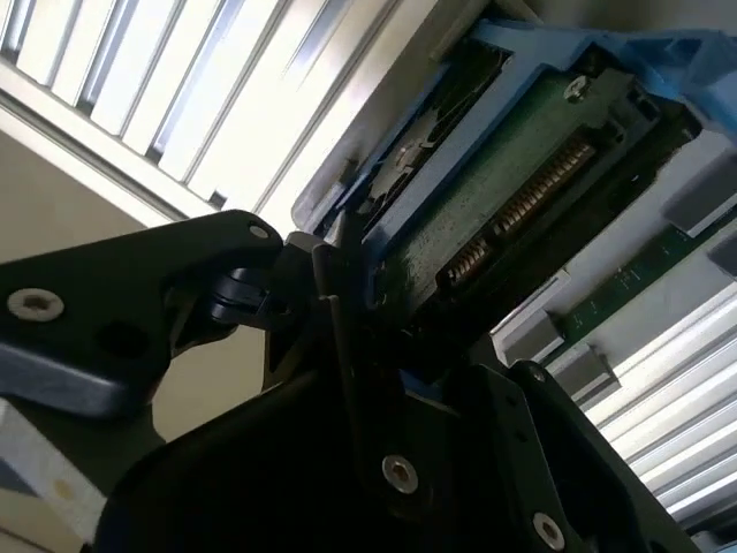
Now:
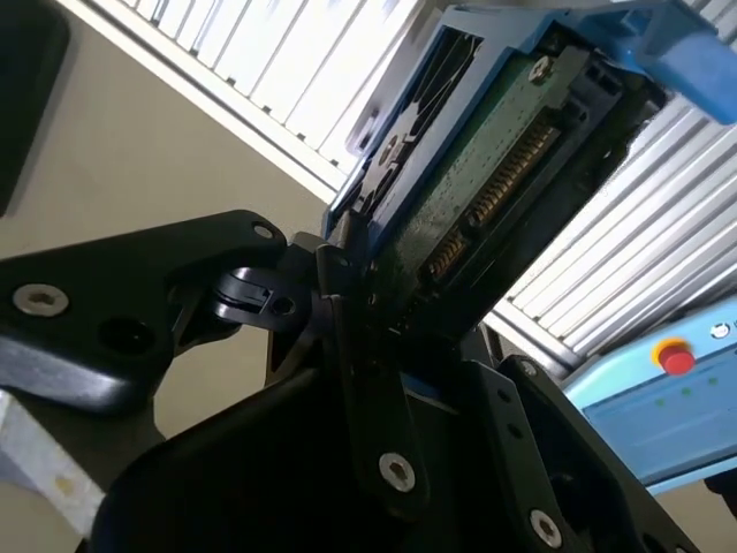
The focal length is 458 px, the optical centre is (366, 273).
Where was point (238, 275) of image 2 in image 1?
moved
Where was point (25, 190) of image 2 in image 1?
out of view
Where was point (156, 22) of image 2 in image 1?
out of view
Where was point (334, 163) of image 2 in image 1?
hidden
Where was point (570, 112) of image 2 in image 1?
moved
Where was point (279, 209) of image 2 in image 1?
hidden
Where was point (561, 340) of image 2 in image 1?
hidden
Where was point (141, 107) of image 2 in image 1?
hidden
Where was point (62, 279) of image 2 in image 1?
on the gripper
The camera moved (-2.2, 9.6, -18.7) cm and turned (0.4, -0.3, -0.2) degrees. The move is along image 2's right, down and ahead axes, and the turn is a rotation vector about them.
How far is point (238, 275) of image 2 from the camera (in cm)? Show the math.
Same point in image 1: it moved, so can't triangulate
Depth ≈ 10.3 cm
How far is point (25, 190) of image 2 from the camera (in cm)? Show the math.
Same point in image 1: out of view, so can't triangulate
Depth ≈ 145.0 cm
